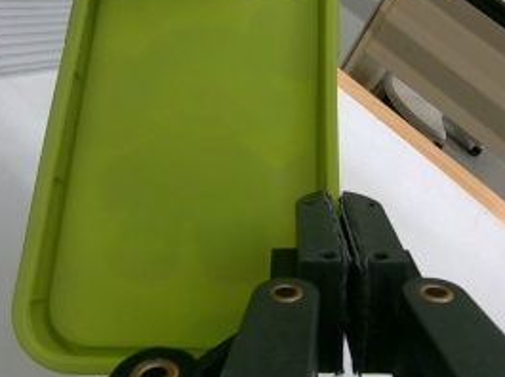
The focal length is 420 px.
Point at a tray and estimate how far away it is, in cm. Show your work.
Position in the image: (191, 145)
Endpoints: (39, 173), (336, 173)
Size in pixels = 336 − 39 = 297 px
Physical size ≈ 6.7 cm
Distance from the camera = focal length × physical size ÷ size in pixels = 420 × 6.7 ÷ 297 = 9.5 cm
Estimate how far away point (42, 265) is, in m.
0.089
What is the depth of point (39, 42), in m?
0.290
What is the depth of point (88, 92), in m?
0.102
